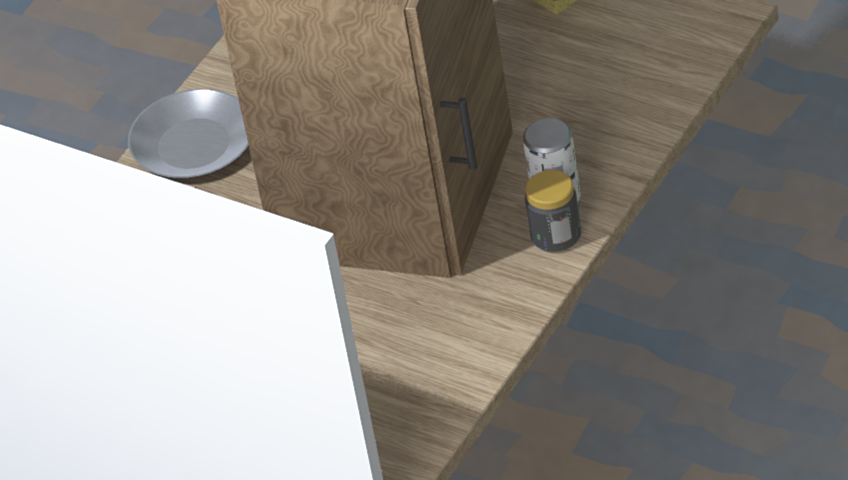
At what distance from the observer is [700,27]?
17.802ft

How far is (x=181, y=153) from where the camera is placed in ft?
17.63

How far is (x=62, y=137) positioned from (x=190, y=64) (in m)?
0.27

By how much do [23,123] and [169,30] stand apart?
0.32 meters

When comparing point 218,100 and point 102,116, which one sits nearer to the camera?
point 218,100

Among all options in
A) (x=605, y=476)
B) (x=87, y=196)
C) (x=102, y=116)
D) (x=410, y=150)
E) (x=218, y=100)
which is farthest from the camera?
(x=102, y=116)

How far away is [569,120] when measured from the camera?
532.6 centimetres

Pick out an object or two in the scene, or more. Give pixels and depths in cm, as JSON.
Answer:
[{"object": "jar", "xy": [552, 211], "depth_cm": 509.1}]

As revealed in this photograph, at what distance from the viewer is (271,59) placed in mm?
4930

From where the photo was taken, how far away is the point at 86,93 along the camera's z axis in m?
6.77

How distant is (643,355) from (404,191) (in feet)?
3.94

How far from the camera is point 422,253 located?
511.8 centimetres

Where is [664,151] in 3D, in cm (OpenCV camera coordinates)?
(32.8, -12.1, 525.8)

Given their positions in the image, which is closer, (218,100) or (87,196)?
(87,196)

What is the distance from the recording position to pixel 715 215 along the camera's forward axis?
6357 millimetres

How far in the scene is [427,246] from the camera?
5106mm

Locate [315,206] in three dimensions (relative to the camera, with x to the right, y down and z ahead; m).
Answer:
(-0.144, -0.044, 5.108)

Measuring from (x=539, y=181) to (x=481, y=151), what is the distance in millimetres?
106
